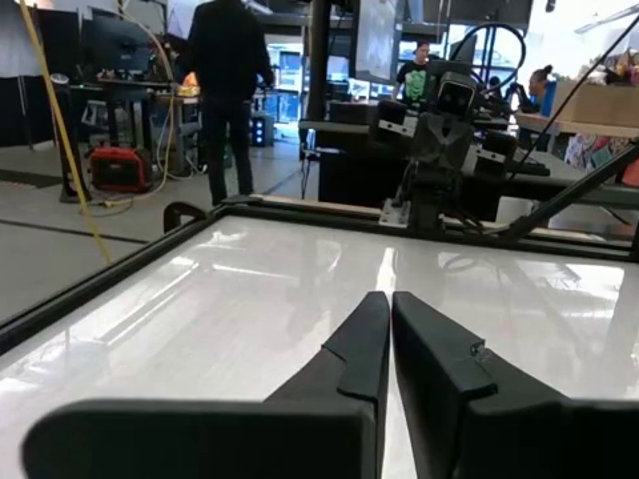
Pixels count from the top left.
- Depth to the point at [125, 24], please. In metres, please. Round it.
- 4.20 metres
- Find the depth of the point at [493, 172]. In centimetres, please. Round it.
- 57 centimetres
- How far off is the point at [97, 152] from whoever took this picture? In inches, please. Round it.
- 163 inches
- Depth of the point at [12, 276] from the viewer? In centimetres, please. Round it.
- 253 centimetres
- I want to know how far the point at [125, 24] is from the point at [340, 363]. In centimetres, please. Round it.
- 495 centimetres
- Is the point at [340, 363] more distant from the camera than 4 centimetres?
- Yes
